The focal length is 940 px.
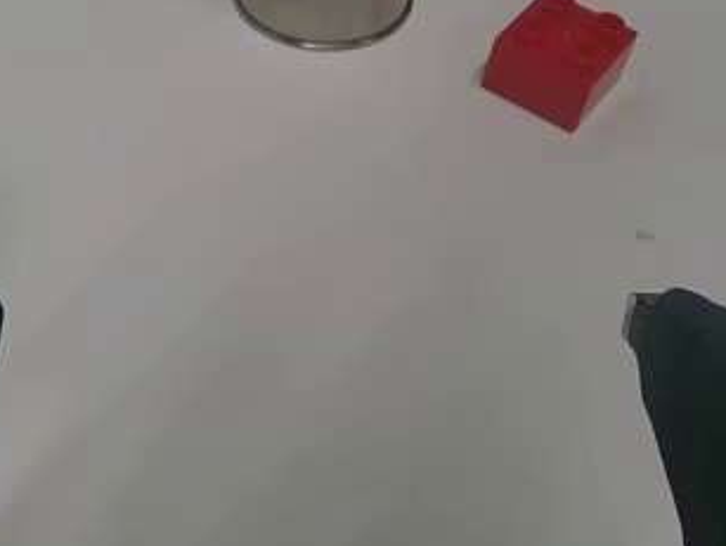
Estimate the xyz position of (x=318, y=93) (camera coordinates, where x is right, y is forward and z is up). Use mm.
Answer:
(-14, 285, 55)

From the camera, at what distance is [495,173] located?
0.272 metres

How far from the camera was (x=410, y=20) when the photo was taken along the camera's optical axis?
307 mm

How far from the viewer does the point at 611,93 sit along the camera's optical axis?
0.296 meters

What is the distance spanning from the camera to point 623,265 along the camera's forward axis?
0.834ft

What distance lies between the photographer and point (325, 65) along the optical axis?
292 mm

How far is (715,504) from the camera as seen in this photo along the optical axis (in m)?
0.087

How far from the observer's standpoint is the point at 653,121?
28.9 centimetres

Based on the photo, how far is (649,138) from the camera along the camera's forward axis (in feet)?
0.935

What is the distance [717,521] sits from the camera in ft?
0.285
